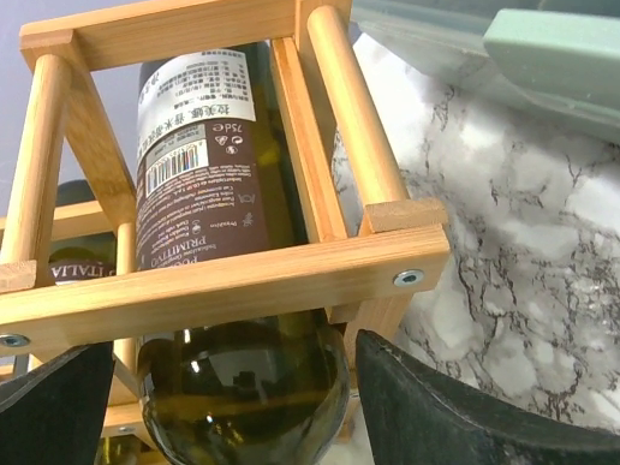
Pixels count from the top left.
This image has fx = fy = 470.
Distance between end-effector fingertips and the bottle seen at 245,397? In centimeters, please. Digits only.
=> 1.8
